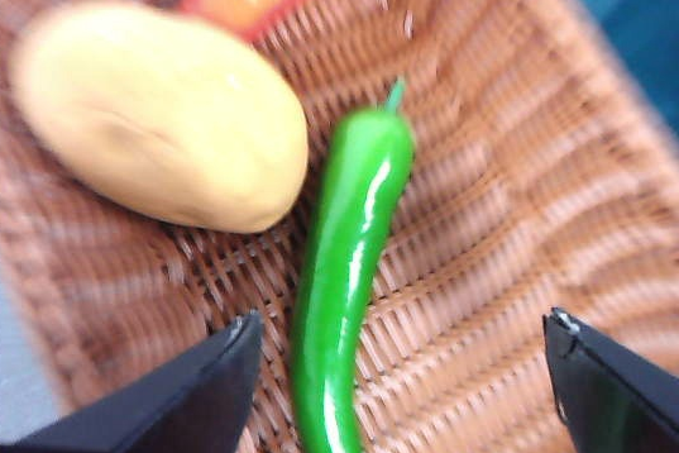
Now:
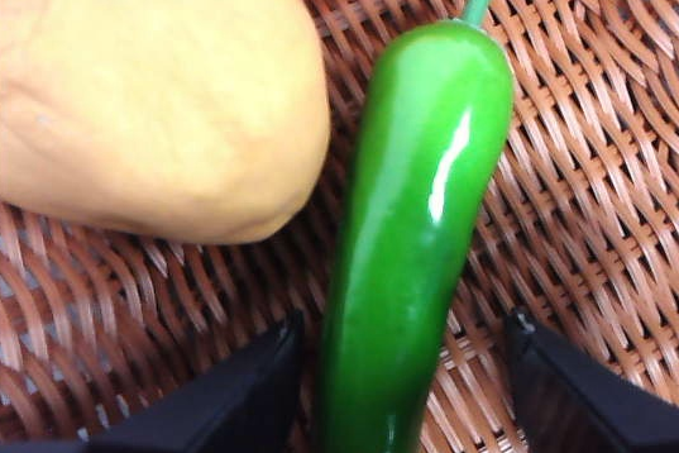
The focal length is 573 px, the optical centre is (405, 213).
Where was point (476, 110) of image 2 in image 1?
[392, 156]
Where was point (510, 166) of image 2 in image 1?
[413, 195]
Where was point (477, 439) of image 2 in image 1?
[392, 362]
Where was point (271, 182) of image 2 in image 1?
[276, 192]
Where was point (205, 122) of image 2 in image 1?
[247, 155]
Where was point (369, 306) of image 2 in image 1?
[330, 267]
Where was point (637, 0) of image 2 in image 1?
[487, 100]
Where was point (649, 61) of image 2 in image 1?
[494, 135]
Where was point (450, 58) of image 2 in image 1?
[377, 128]
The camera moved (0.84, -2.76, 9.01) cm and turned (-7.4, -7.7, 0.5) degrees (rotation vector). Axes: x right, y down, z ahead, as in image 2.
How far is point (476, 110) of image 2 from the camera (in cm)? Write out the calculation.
Same point in image 1: (392, 156)
Lens distortion: small
With the camera's turn undone = (392, 156) rotated by (7.4, 7.7, -0.5) degrees = (469, 79)
Shift in y = 79 − 110 = -31 px
Pixels from centre = 79 − 213 = -134 px
Depth = (focal length × move down − pixels from centre × move ahead) ÷ shift = (573 × (-2.76) − (-134) × 9.01) ÷ (-31) = (-1581.48 − (-1207.34)) ÷ (-31) = -374.14 ÷ (-31) = 12.1 cm
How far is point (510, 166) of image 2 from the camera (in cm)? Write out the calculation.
Same point in image 1: (413, 195)
Lens distortion: small
With the camera's turn undone = (413, 195) rotated by (7.4, 7.7, -0.5) degrees = (491, 119)
Shift in y = 119 − 166 = -47 px
Pixels from centre = 119 − 213 = -94 px
Depth = (focal length × move down − pixels from centre × move ahead) ÷ shift = (573 × (-2.76) − (-94) × 9.01) ÷ (-47) = (-1581.48 − (-846.94)) ÷ (-47) = -734.54 ÷ (-47) = 15.6 cm
